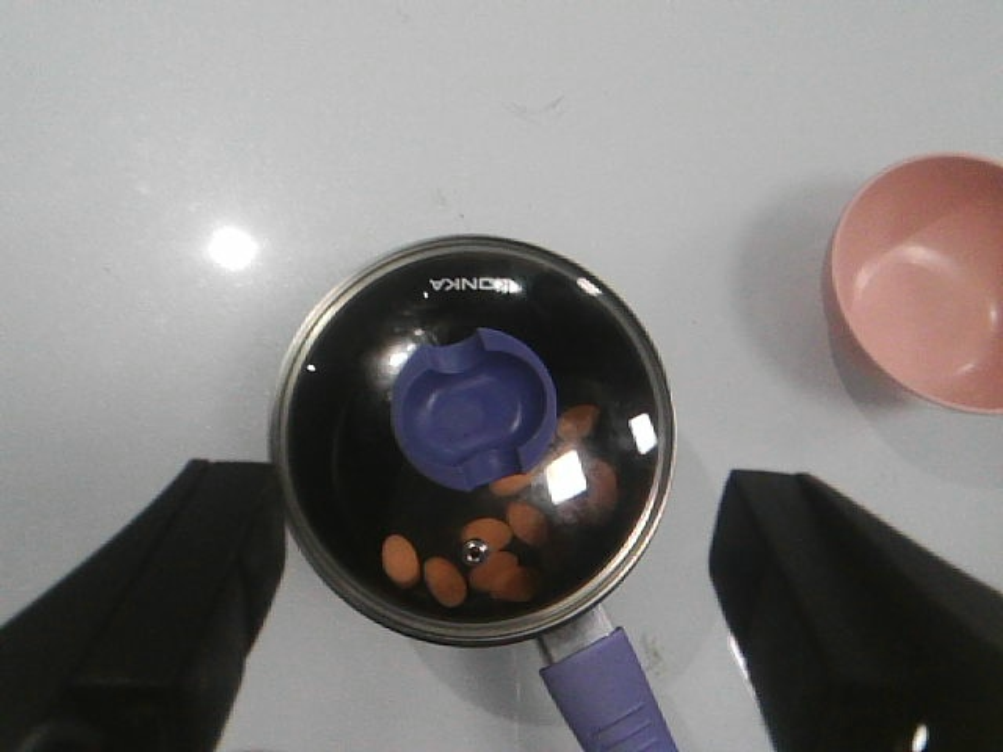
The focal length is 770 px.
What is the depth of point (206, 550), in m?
0.090
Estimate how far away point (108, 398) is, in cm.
40.8
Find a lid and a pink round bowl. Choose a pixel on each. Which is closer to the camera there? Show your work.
Lid: at (475, 430), depth ≈ 27.8 cm
Pink round bowl: at (917, 242), depth ≈ 42.3 cm
Depths: 27.8 < 42.3
Closer: lid
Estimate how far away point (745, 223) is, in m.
0.446
